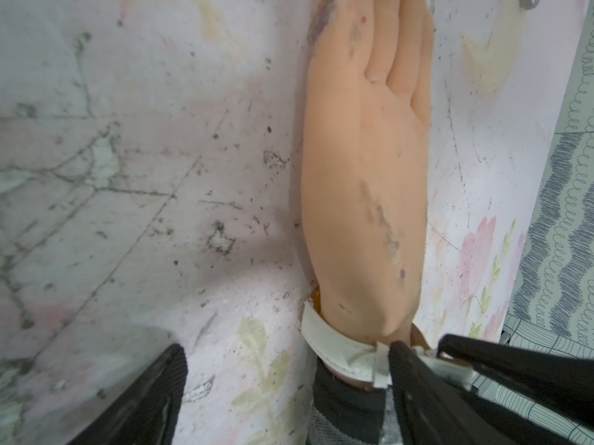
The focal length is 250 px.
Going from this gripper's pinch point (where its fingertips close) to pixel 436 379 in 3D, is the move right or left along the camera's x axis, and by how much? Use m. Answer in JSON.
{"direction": "right", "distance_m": 0.045}

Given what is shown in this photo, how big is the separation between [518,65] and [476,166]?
0.110m

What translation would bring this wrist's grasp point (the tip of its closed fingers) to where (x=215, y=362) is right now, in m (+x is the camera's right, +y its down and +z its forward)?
(-0.031, 0.008, 0.011)

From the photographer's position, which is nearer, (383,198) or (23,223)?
(23,223)

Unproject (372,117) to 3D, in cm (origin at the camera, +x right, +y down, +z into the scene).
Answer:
(3.0, -3.9, 10.0)

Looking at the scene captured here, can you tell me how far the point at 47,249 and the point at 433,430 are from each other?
0.382 ft

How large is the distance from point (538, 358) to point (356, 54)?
11.3 centimetres

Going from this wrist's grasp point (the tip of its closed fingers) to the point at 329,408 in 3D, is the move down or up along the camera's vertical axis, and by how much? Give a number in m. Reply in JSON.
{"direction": "down", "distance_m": 0.036}

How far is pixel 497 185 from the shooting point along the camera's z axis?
296mm

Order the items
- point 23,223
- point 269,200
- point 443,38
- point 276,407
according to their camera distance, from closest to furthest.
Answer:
1. point 23,223
2. point 269,200
3. point 276,407
4. point 443,38

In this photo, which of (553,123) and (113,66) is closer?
(113,66)

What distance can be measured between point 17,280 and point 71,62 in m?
0.055

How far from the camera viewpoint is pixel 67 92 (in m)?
0.061

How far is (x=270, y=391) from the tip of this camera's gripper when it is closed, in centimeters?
5.1

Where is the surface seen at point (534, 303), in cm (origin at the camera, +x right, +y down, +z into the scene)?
(46.6, 14.9, 51.6)

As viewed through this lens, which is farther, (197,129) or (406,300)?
(406,300)

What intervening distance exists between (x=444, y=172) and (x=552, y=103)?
0.329 meters

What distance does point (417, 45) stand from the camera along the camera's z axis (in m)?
0.116

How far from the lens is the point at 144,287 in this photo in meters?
0.083

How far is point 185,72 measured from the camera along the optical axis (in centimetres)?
7.7

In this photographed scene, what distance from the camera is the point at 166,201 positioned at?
0.081 meters

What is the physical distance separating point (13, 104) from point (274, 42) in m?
0.079

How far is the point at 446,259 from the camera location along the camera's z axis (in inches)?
9.60

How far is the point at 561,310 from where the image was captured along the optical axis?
488 millimetres

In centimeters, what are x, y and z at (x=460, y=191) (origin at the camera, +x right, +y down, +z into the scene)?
(14.6, -2.6, 23.1)

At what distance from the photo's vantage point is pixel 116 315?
0.260ft

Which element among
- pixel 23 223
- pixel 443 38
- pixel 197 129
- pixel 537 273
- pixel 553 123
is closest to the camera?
pixel 23 223
